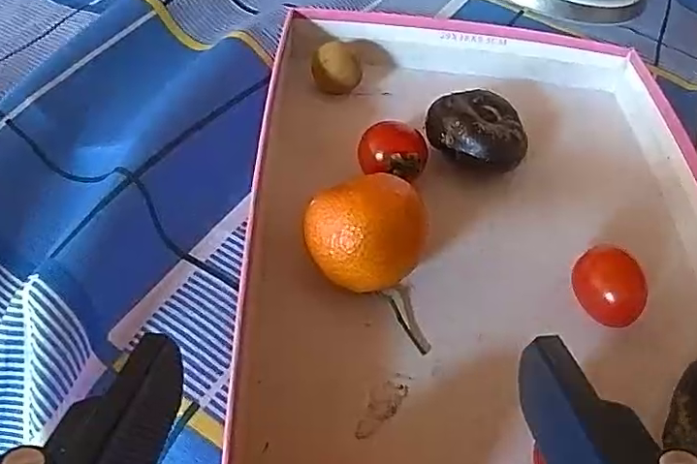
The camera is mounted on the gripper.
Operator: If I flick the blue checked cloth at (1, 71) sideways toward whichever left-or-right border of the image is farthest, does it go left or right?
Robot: Right
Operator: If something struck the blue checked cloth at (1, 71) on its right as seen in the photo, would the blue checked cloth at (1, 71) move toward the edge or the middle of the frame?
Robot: The edge
